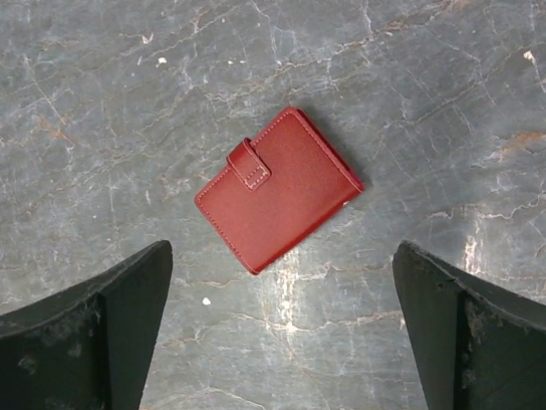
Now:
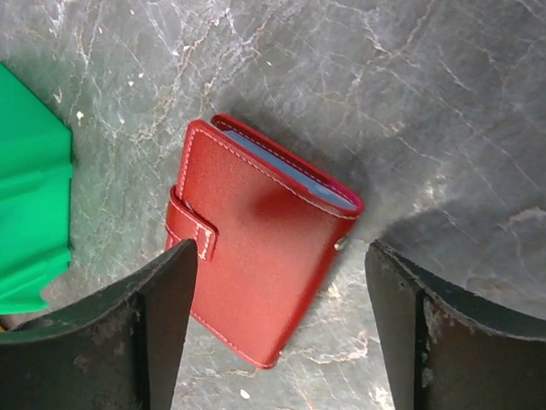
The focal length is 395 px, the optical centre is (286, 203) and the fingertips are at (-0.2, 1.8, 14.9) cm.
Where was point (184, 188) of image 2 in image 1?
[259, 141]
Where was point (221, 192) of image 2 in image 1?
[285, 152]
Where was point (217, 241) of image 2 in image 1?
[267, 180]
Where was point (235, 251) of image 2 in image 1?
[275, 190]
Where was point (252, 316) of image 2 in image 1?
[259, 237]
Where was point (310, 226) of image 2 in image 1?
[334, 188]
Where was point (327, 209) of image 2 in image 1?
[350, 181]
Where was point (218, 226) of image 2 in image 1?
[272, 171]
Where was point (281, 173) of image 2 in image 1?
[330, 154]
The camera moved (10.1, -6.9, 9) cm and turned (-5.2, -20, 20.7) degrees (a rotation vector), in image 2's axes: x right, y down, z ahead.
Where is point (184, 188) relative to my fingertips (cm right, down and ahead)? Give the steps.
Match in image 1: (259, 141)
Lens distortion: small
Without the rotation = (259, 141) rotated by (5.2, 20, -20.7) degrees = (369, 91)
Parallax in x = 369 - 184 = 185 px
Pixels from centre = 369 - 286 = 83 px
Depth = (focal length × move right - pixels from centre × move ahead) / parallax = (395 × 10.1 - 83 × 9) / 185 = (3989.5 - 747) / 185 = 3242.5 / 185 = 17.5 cm
Right of the camera = (x - centre x) × depth / focal length = (184 - 286) × 17.5 / 395 = -4.5 cm
Down from the camera = (y - centre y) × depth / focal length = (188 - 203) × 17.5 / 395 = -0.7 cm
Offset = (right, down, depth) - fingertips = (-4.5, -0.7, 17.5) - (-0.2, 1.8, 14.9) = (-4.3, -2.5, 2.6) cm
Between the fingers? no
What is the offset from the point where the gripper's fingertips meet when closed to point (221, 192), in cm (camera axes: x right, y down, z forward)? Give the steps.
Match in image 1: (285, 152)
Lens distortion: small
Without the rotation = (285, 152) rotated by (5.2, 20, -20.7) degrees = (400, 90)
Parallax in x = 400 - 221 = 179 px
Pixels from centre = 400 - 286 = 114 px
Depth = (focal length × move right - pixels from centre × move ahead) / parallax = (395 × 10.1 - 114 × 9) / 179 = (3989.5 - 1026) / 179 = 2963.5 / 179 = 16.6 cm
Right of the camera = (x - centre x) × depth / focal length = (221 - 286) × 16.6 / 395 = -2.7 cm
Down from the camera = (y - centre y) × depth / focal length = (192 - 203) × 16.6 / 395 = -0.5 cm
Offset = (right, down, depth) - fingertips = (-2.7, -0.5, 16.6) - (-0.2, 1.8, 14.9) = (-2.5, -2.3, 1.7) cm
Between the fingers? no
